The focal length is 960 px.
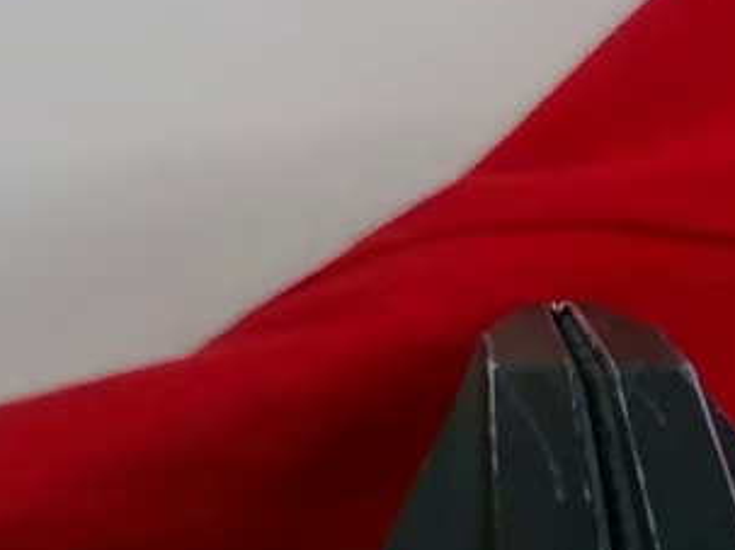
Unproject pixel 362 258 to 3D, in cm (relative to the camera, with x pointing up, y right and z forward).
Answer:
(0.2, 0.0, 11.6)

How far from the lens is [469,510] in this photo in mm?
64

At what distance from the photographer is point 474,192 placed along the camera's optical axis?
120 mm

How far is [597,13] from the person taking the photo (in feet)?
0.471

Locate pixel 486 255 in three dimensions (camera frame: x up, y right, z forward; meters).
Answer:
(0.002, 0.014, 0.108)

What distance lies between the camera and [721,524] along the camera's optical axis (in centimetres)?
6.1

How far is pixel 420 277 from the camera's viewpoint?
0.108m

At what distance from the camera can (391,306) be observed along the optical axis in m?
0.104

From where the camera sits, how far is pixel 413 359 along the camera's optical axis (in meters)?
0.096

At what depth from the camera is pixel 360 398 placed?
93 mm

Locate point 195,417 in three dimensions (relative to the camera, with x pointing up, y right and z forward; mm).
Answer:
(-13, -16, 92)

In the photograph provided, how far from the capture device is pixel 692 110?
0.123m

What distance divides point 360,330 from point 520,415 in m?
0.035
